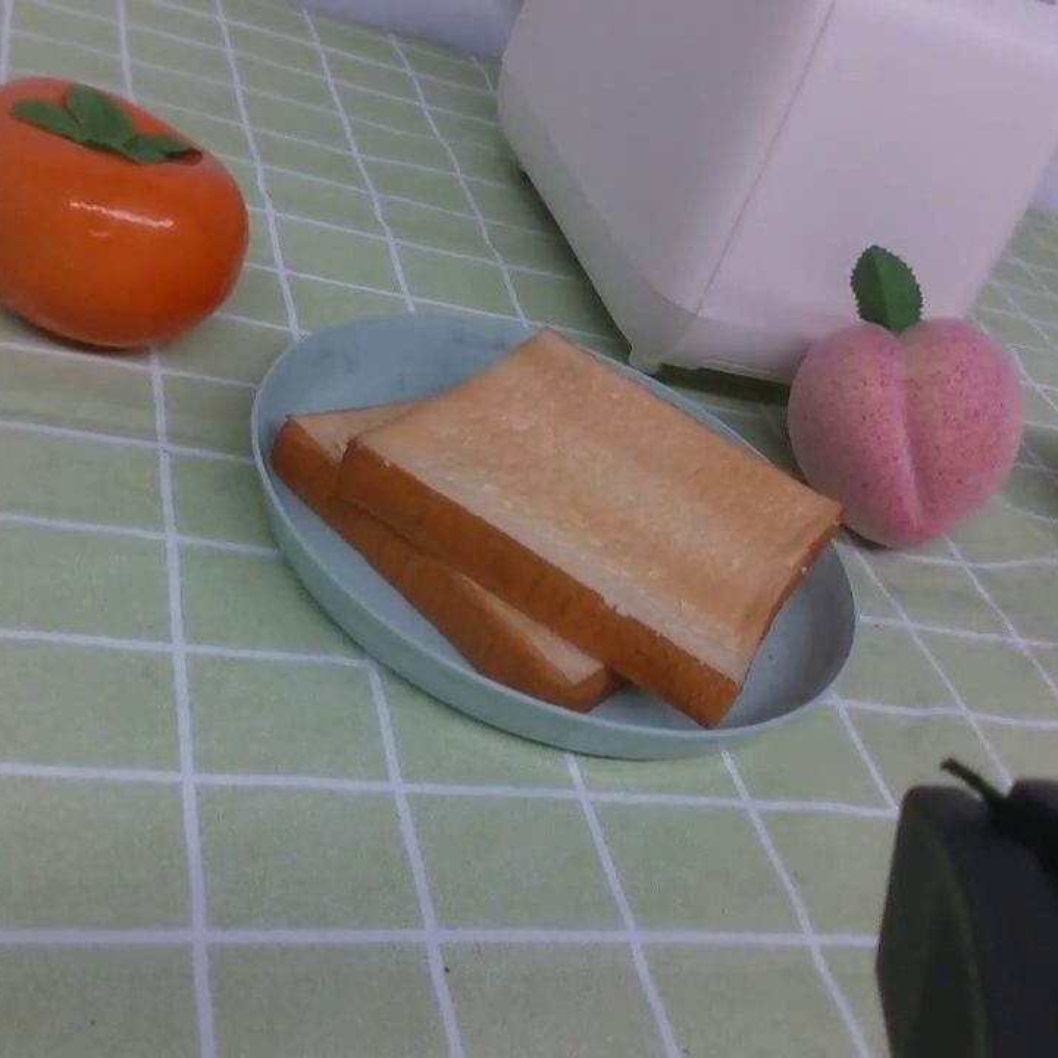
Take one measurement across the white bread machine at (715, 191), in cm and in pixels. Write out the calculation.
Actual span ≈ 20.5 cm
Edge pixels: (538, 191), (1035, 191)
Span in pixels = 1035 − 538 = 497 px
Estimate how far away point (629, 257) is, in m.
0.503
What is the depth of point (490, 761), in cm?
32.0
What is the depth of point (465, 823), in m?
0.302
